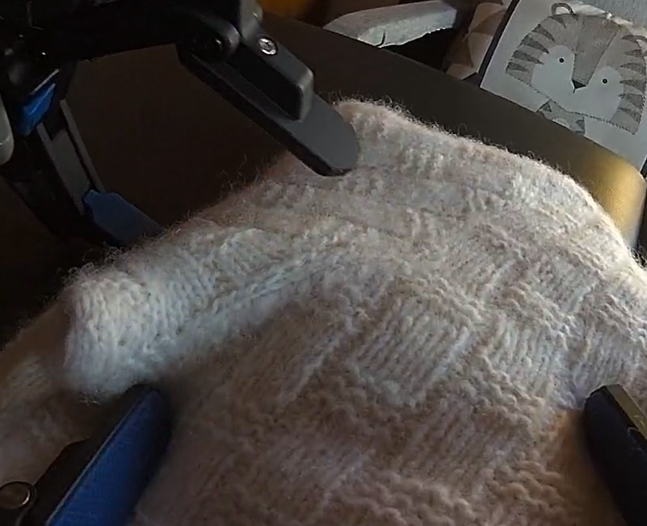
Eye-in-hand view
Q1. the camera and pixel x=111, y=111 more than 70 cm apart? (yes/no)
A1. No.

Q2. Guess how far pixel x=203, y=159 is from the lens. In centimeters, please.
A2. 28.6

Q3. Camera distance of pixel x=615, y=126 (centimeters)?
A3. 69.3

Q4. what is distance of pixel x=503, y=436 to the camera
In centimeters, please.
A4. 9.6

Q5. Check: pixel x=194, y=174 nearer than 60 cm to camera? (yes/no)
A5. Yes.

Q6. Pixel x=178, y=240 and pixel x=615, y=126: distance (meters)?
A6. 0.795

